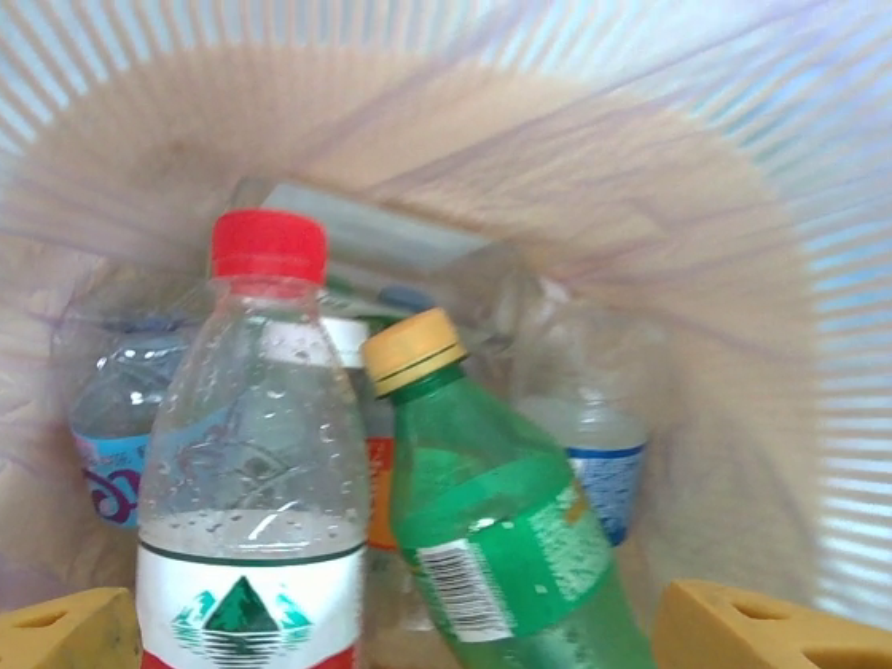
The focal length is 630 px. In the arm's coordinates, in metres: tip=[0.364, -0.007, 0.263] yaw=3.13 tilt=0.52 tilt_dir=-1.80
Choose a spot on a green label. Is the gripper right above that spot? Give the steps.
Green label: at (502, 582)
Spot straight below the gripper: (363, 534)
Error right in the picture ≈ 0.038 m
Error up in the picture ≈ -0.015 m
Picture right, in the arm's axes = (cos(yaw), sin(yaw)) = (cos(3.13), sin(3.13)) = (-1.000, 0.012)
Picture up, in the arm's axes = (-sin(yaw), cos(yaw)) = (-0.012, -1.000)
Move = error right · picture right + error up · picture up = 0.038 · (-1.000, 0.012) + (-0.015) · (-0.012, -1.000) = (-0.038, 0.015) m
New position = tip + move = (0.364, -0.007) + (-0.038, 0.015) = (0.326, 0.008) m
Distance to move = √((-0.038)² + 0.015²) = 0.041 m
Lined up (within 0.02 m)? 0.041 ≥ 0.02, so no
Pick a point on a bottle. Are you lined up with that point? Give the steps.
Bottle: at (254, 513)
Spot straight below the gripper: (363, 534)
Error right in the picture ≈ -0.026 m
Error up in the picture ≈ 0.009 m
Picture right, in the arm's axes = (cos(yaw), sin(yaw)) = (cos(3.13), sin(3.13)) = (-1.000, 0.012)
Picture up, in the arm's axes = (-sin(yaw), cos(yaw)) = (-0.012, -1.000)
Move = error right · picture right + error up · picture up = -0.026 · (-1.000, 0.012) + 0.009 · (-0.012, -1.000) = (0.026, -0.009) m
New position = tip + move = (0.364, -0.007) + (0.026, -0.009) = (0.390, -0.016) m
Distance to move = √(0.026² + (-0.009)²) = 0.028 m
Lined up (within 0.02 m)? 0.028 ≥ 0.02, so no
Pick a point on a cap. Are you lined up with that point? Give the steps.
Cap: at (419, 343)
Spot straight below the gripper: (363, 534)
Error right in the picture ≈ 0.018 m
Error up in the picture ≈ 0.052 m
Picture right, in the arm's axes = (cos(yaw), sin(yaw)) = (cos(3.13), sin(3.13)) = (-1.000, 0.012)
Picture up, in the arm's axes = (-sin(yaw), cos(yaw)) = (-0.012, -1.000)
Move = error right · picture right + error up · picture up = 0.018 · (-1.000, 0.012) + 0.052 · (-0.012, -1.000) = (-0.019, -0.052) m
New position = tip + move = (0.364, -0.007) + (-0.019, -0.052) = (0.345, -0.059) m
Distance to move = √((-0.019)² + (-0.052)²) = 0.055 m
Lined up (within 0.02 m)? 0.055 ≥ 0.02, so no
